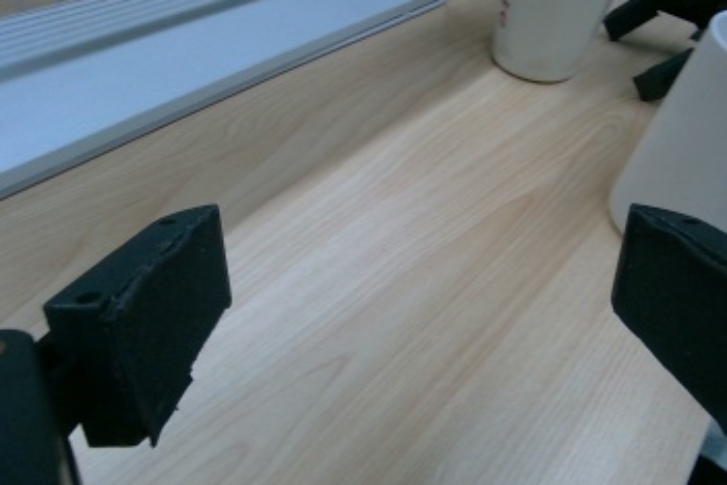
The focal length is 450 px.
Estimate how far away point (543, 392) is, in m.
0.185
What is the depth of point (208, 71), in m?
0.282
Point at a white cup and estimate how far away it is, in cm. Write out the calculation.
Location: (547, 15)
Edges: (496, 35), (595, 35)
Apparent size = 595 - 496 = 99 px
True size ~ 6.9 cm
Depth = focal length * true size / apparent size = 450 * 6.9 / 99 = 31.4 cm
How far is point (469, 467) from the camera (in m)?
0.165
